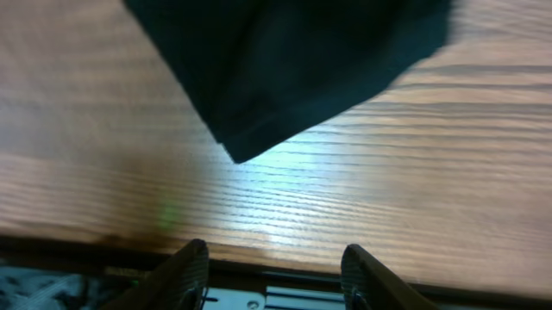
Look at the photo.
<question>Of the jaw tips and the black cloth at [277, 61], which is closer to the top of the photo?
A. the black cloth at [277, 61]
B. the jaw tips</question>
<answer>A.</answer>
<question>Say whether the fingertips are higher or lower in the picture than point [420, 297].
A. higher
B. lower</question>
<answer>A.</answer>
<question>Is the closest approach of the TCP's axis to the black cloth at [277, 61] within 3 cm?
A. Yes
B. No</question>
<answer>B.</answer>
